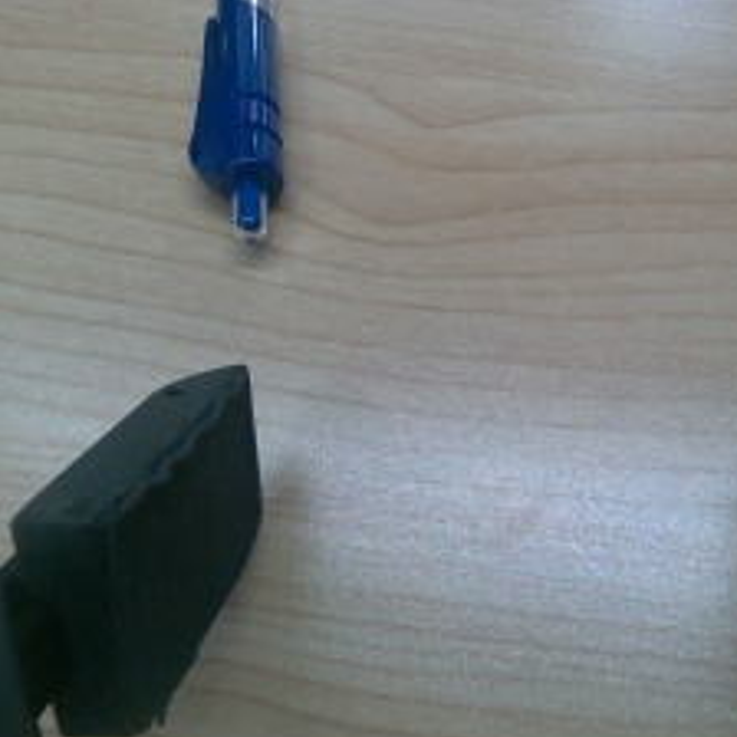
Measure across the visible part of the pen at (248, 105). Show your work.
Physical size ~ 1.5 cm
Edges: (199, 105), (278, 105)
Size in pixels = 278 - 199 = 79 px
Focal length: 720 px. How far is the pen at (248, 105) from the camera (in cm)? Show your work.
Depth = focal length * physical size / size in pixels = 720 * 1.5 / 79 = 13.7 cm
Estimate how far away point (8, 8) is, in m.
0.16
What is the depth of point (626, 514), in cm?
10.5
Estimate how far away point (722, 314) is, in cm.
12.1
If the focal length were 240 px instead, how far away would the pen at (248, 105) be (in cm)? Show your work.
Depth = focal length * physical size / size in pixels = 240 * 1.5 / 79 = 4.6 cm
